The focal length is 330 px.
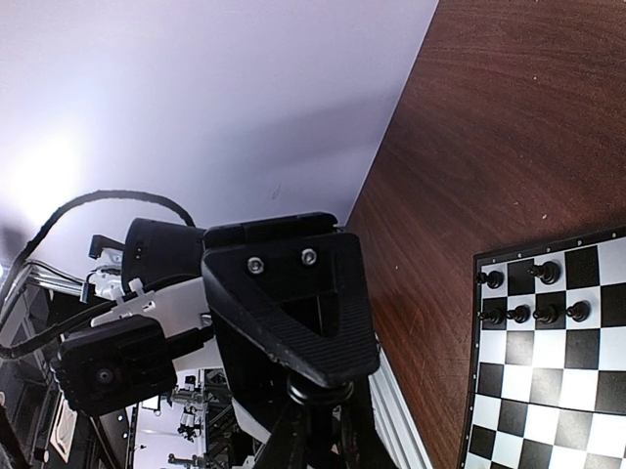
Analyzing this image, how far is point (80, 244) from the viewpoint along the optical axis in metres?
0.635

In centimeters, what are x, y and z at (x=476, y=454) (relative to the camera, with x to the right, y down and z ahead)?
(15.3, 21.6, 24.5)

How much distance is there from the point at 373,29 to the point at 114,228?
0.646 m

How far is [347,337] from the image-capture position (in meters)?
0.089

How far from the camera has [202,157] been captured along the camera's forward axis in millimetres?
575

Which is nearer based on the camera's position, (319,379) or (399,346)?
(319,379)

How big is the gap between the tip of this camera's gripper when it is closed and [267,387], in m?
0.053

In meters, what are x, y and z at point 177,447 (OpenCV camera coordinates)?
(-1.513, 2.323, 2.840)

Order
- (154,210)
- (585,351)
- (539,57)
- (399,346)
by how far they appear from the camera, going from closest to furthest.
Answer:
(585,351) < (539,57) < (399,346) < (154,210)

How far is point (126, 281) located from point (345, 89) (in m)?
0.483

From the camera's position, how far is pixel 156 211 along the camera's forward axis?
62.3cm

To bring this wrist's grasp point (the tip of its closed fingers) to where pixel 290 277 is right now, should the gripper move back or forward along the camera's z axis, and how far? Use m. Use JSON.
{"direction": "forward", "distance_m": 0.036}

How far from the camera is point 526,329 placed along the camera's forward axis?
240mm

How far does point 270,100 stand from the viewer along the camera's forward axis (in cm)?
53.7

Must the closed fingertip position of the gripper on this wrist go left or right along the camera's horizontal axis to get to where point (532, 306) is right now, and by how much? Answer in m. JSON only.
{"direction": "right", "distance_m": 0.183}

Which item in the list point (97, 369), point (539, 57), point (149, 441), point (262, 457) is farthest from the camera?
point (149, 441)

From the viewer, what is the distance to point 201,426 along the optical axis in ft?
9.675

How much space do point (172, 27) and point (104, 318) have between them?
50.6 centimetres

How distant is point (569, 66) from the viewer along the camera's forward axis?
0.234 m

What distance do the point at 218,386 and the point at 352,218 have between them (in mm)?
3461

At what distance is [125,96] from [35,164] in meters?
0.270

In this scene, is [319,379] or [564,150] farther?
[564,150]

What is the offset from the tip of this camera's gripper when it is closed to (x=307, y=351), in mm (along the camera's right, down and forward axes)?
(-4, -23, -8)

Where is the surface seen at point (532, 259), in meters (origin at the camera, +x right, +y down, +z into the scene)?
(0.189, 0.024, 0.250)

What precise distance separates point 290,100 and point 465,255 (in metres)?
0.383

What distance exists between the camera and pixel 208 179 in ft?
1.977

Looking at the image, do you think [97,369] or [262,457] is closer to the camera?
[262,457]
